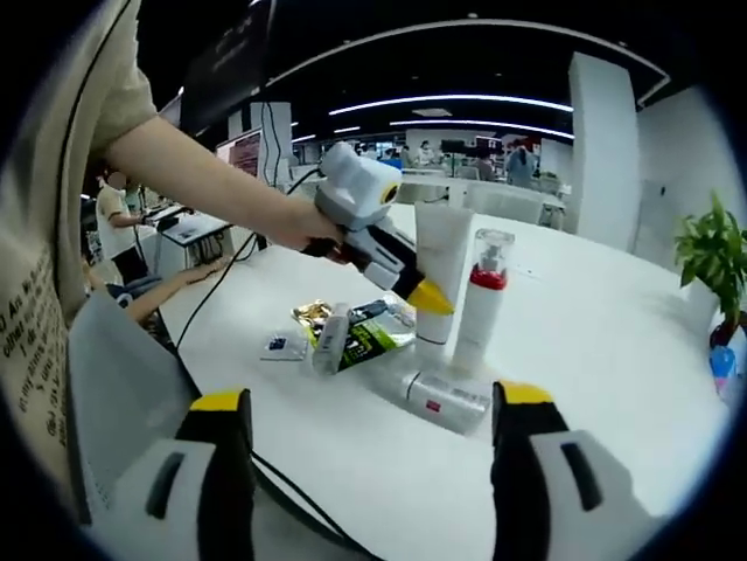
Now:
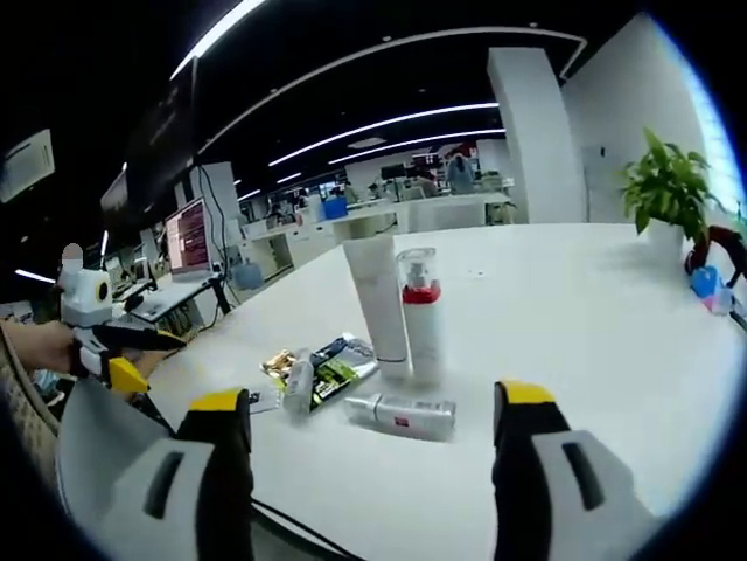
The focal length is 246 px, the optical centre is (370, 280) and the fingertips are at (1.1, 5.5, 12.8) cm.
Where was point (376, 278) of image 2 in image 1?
[443, 250]
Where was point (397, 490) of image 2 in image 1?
[411, 477]
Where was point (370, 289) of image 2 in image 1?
[432, 259]
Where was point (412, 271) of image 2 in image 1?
[486, 252]
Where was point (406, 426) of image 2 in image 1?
[437, 411]
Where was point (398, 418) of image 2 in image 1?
[431, 401]
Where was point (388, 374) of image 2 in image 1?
[422, 352]
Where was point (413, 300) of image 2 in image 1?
[479, 282]
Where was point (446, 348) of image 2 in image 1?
[490, 340]
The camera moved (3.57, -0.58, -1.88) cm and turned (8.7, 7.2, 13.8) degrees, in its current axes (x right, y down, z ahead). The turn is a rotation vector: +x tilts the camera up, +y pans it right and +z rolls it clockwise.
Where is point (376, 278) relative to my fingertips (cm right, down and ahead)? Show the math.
In image 1: (443, 250)
Lens distortion: too large to triangulate
Depth by eye ≈ 26.6 cm
Right of the camera = (x - centre x) * depth / focal length = (376 - 370) * 26.6 / 246 = 0.6 cm
Down from the camera = (y - centre y) * depth / focal length = (278 - 280) * 26.6 / 246 = -0.2 cm
Offset = (right, down, depth) - fingertips = (0.6, -0.2, 26.6) - (1.1, 5.5, 12.8) = (-0.5, -5.7, 13.8) cm
Is that point where the fingertips would close? no
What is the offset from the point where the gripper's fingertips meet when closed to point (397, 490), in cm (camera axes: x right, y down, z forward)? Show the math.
In image 1: (411, 477)
Lens distortion: too large to triangulate
Depth by eye ≈ 16.0 cm
Right of the camera ≈ 2.4 cm
Down from the camera ≈ 19.0 cm
Offset = (right, down, depth) - fingertips = (2.4, 19.0, 16.0) - (1.1, 5.5, 12.8) = (1.3, 13.5, 3.2) cm
Is that point where the fingertips would close? no
